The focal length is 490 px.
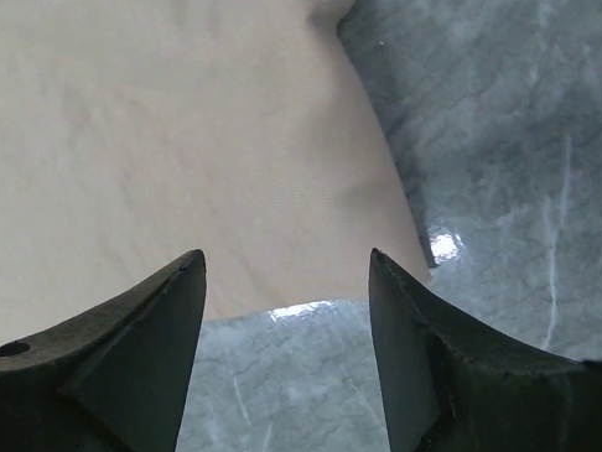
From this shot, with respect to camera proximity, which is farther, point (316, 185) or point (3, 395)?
point (316, 185)

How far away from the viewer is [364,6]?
6.85 inches

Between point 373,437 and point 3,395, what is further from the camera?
point 373,437

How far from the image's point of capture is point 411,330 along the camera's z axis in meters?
0.09

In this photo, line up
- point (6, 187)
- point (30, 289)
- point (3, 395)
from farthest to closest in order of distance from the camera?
point (30, 289)
point (6, 187)
point (3, 395)

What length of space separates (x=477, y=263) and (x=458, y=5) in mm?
94

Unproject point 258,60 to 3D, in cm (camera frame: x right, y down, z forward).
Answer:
(-1.8, -6.9, 19.8)

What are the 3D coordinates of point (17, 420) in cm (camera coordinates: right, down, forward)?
(-3.2, 2.2, 5.6)

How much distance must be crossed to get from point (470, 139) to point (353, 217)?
56 millimetres

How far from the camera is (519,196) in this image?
0.17m

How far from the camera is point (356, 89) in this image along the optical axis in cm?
18.5

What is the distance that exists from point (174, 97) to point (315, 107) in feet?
0.23

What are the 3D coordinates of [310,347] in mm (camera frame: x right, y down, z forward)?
(4, 57, 234)

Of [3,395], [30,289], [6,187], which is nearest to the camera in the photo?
[3,395]

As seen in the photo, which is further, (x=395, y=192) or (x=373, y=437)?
(x=373, y=437)

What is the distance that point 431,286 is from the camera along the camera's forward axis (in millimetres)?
199

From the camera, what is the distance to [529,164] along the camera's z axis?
0.17 metres

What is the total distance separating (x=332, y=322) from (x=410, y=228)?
0.06m

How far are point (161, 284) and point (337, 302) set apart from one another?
0.12 m

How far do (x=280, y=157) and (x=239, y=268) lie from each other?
0.199ft

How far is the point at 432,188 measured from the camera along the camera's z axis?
0.19 meters

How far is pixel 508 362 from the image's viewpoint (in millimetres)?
69

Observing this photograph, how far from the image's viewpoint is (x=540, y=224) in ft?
0.57
